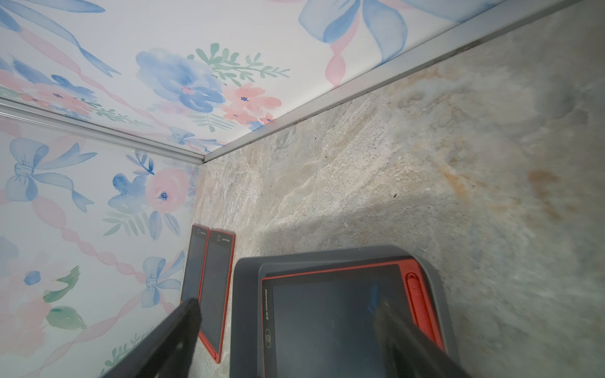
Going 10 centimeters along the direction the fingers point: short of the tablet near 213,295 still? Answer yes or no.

yes

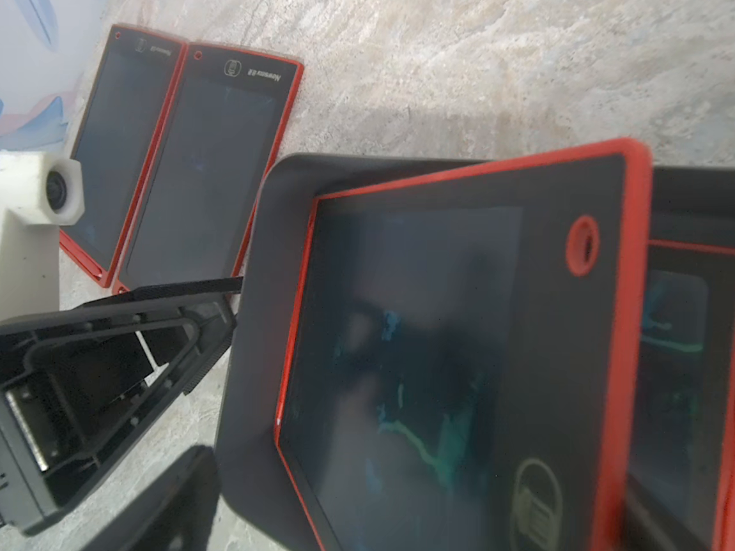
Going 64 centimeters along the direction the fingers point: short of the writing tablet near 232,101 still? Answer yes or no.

no

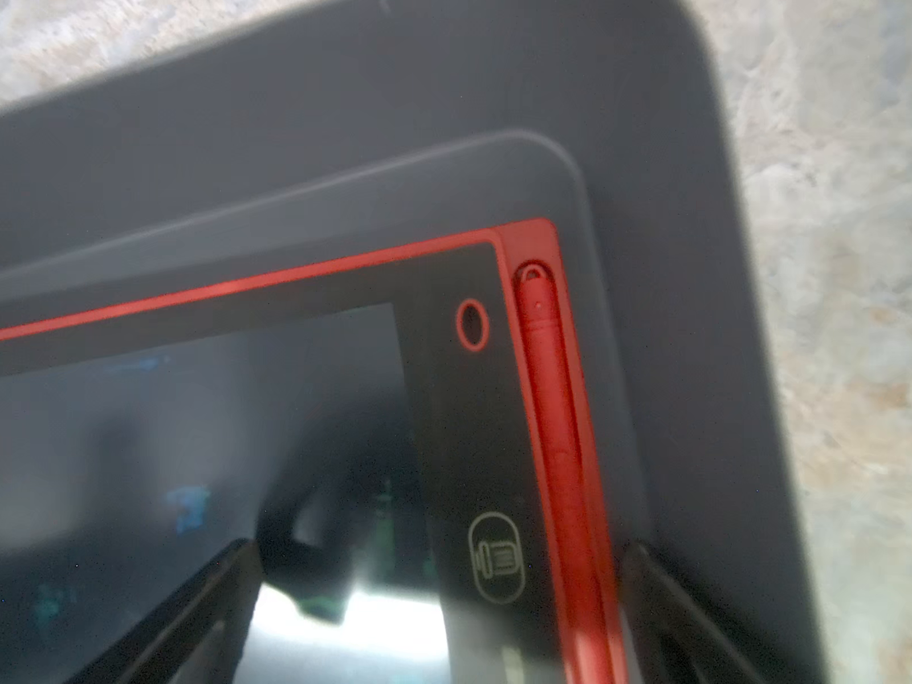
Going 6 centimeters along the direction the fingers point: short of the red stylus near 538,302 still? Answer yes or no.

no

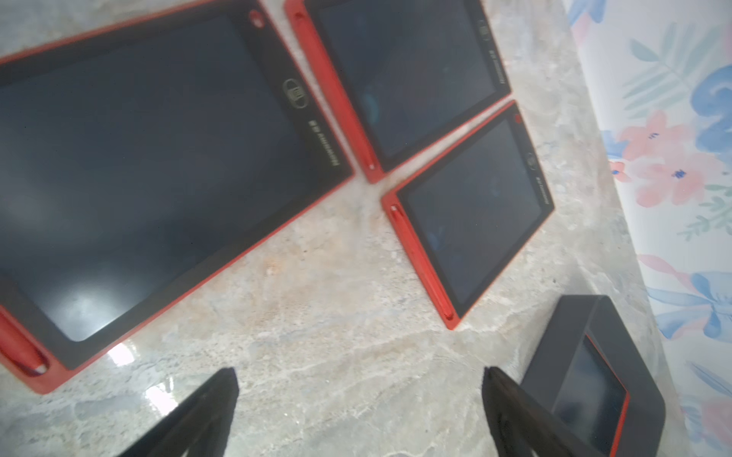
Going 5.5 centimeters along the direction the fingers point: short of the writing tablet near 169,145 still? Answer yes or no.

yes

